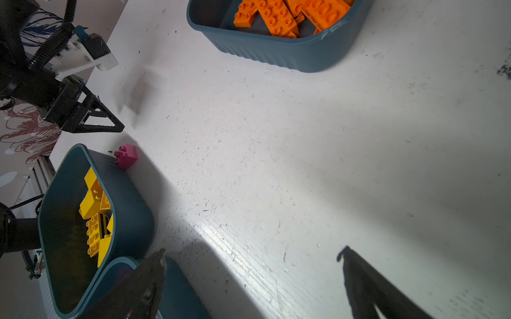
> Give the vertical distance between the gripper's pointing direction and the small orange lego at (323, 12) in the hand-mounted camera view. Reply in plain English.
A correction of 13.4 centimetres up.
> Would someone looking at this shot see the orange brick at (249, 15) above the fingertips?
Yes.
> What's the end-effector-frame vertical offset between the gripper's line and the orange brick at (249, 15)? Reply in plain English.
Move 14.6 centimetres up.
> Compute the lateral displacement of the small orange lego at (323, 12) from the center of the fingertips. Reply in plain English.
That's 8.4 centimetres right.
